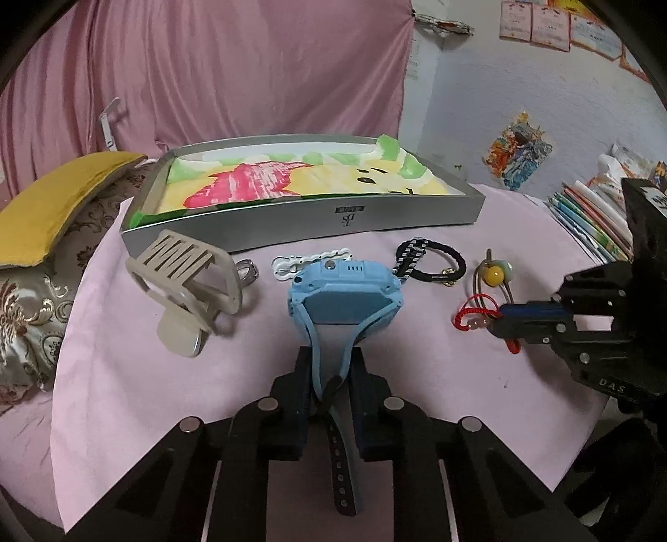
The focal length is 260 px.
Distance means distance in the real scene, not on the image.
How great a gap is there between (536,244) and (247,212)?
0.373 metres

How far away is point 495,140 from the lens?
0.852 metres

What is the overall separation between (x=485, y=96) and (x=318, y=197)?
4.341 ft

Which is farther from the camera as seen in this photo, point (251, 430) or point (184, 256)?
point (184, 256)

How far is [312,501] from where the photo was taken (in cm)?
8.0

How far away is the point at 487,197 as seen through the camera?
0.358 m

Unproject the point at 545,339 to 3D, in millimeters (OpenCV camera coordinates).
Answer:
(138, 32, 118)

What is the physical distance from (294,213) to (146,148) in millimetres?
1320

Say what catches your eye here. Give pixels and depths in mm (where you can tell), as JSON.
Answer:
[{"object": "silver box", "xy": [291, 227], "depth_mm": 175}, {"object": "yellow cushion", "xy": [50, 205]}, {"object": "blue watch", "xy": [345, 292], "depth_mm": 120}, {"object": "white chain", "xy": [303, 262]}, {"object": "ring", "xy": [246, 269]}]

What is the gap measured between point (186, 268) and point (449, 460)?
0.122 meters

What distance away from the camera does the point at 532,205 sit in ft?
1.329

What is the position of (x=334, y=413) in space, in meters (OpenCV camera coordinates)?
(0.002, 0.053, 0.102)

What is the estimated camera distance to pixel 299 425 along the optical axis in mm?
71

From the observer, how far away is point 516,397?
0.395ft

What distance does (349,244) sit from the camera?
7.82 inches

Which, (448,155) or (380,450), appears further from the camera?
(448,155)

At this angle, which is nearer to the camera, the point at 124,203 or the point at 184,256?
the point at 184,256

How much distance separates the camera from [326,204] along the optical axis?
0.556ft
